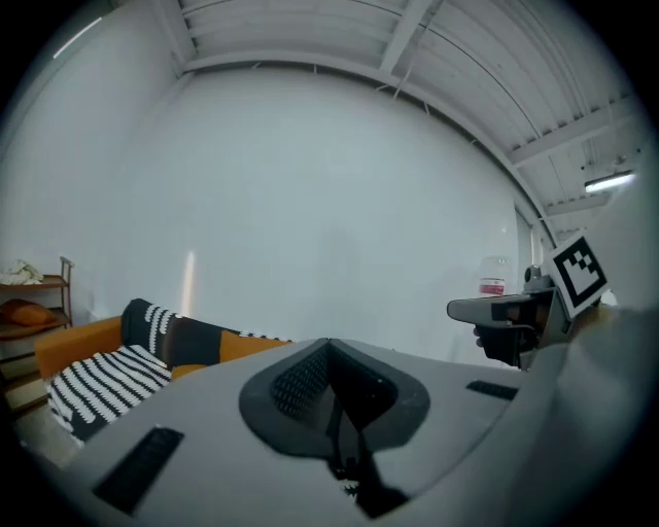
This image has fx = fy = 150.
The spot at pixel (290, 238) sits 802 mm from the camera.
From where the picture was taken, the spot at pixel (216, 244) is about 721 mm away.
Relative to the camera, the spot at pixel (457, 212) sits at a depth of 1041 mm.
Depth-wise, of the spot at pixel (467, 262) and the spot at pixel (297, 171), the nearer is the spot at pixel (297, 171).
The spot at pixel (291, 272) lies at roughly 794 mm from the camera.
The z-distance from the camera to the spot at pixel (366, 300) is 856 mm.
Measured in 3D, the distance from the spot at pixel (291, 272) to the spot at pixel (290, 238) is 180 mm.
